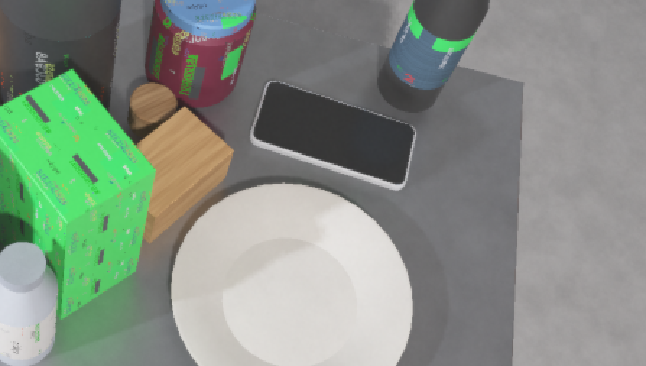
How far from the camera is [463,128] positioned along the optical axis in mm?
988

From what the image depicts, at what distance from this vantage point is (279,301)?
859 millimetres

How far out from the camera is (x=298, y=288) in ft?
2.848

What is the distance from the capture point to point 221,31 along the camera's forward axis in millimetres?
836

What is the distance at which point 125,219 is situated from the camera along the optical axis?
2.422ft

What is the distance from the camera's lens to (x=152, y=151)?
33.34 inches

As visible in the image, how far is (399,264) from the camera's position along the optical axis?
0.880 meters

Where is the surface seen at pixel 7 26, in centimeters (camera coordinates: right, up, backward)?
(-22.4, 11.1, -75.7)

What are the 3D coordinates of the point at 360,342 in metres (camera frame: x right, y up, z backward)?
(0.030, -0.127, -0.854)

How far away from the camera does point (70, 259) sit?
72.7 cm

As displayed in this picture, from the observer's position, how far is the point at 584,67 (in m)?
1.945
